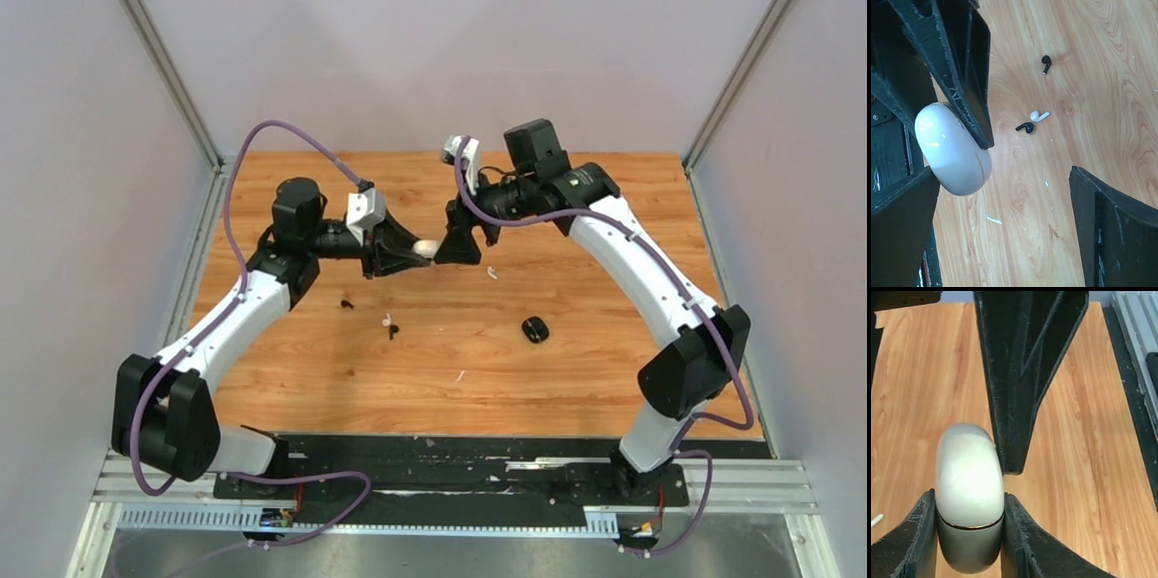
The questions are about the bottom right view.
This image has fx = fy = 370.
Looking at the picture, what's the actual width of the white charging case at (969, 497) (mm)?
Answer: That'd be about 22 mm.
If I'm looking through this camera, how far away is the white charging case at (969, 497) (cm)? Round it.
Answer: The white charging case at (969, 497) sits about 11 cm away.
